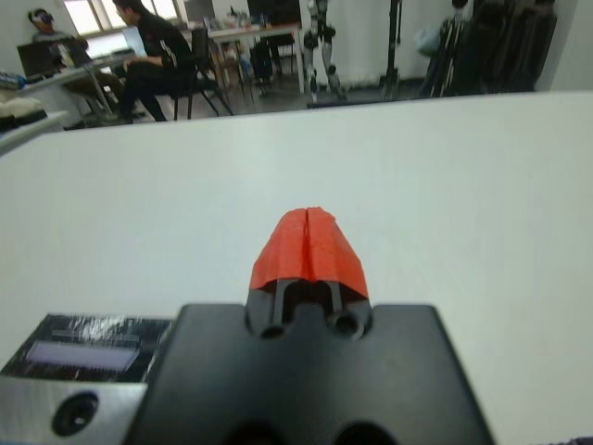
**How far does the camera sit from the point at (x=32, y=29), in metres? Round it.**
It's roughly 2.67 m from the lens.

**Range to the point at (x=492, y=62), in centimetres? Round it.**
220 cm.

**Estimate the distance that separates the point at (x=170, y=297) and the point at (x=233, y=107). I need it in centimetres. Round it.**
347 cm

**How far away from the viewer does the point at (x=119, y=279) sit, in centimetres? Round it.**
That's 26 cm.

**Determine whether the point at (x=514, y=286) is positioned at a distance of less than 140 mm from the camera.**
No

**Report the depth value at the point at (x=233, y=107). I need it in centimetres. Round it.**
About 323 cm from the camera.

